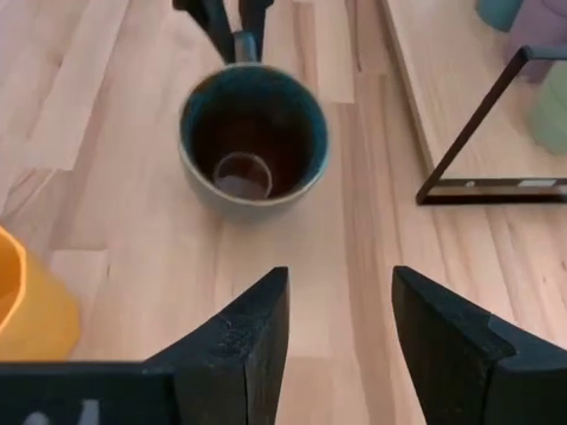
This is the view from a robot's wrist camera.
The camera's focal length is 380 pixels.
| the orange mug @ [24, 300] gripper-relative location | left 16.4 cm, then down 5.9 cm, then forward 7.8 cm |
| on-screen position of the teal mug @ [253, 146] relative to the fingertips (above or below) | above |
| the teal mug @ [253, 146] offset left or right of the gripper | left 5.7 cm |
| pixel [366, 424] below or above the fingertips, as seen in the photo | below |
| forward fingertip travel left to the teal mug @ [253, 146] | 22.1 cm |
